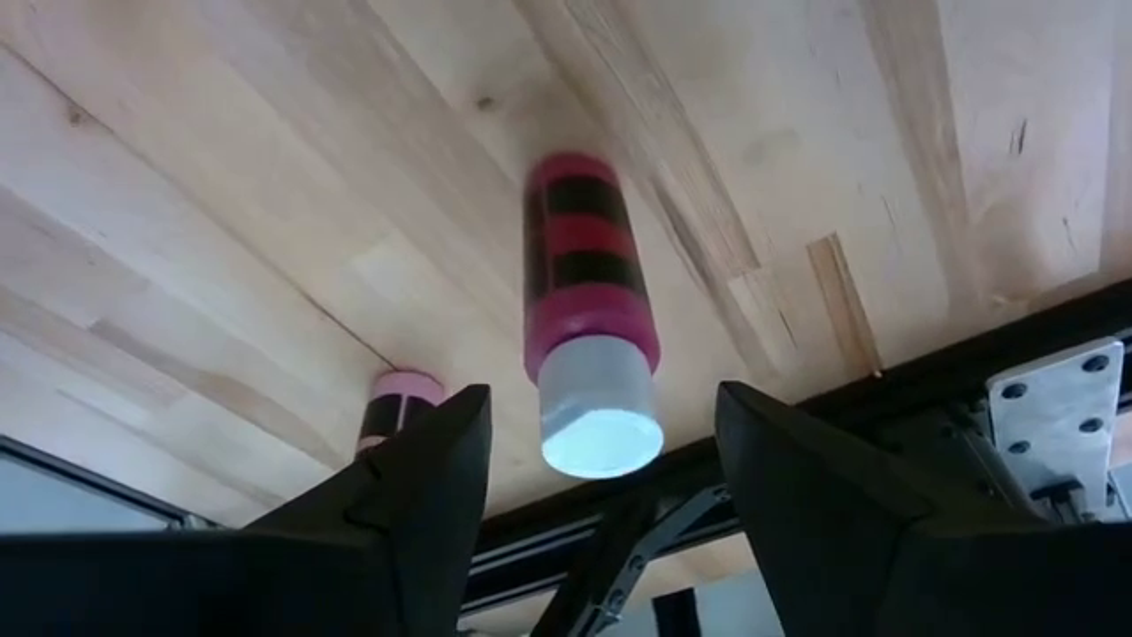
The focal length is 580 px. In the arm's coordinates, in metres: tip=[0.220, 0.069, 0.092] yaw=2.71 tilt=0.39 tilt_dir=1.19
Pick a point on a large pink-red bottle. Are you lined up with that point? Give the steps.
Large pink-red bottle: pixel (591, 353)
Where the gripper would land: (606, 307)
Gap right in the picture ≈ -0.003 m
Gap up in the picture ≈ -0.005 m
Picture right, in the arm's axes = (cos(yaw), sin(yaw)) = (cos(2.71), sin(2.71)) = (-0.908, 0.418)
Picture up, in the arm's axes = (-sin(yaw), cos(yaw)) = (-0.418, -0.908)
Move = gap right × picture right + gap up × picture up = -0.003 × (-0.908, 0.418) + (-0.005) × (-0.418, -0.908) = (0.005, 0.003) m
Target = tip + move = (0.220, 0.069) + (0.005, 0.003) = (0.225, 0.072) m
Distance to move = √(0.005² + 0.003²) = 0.006 m
Lined up (within 0.02 m)? 0.006 < 0.02, so yes
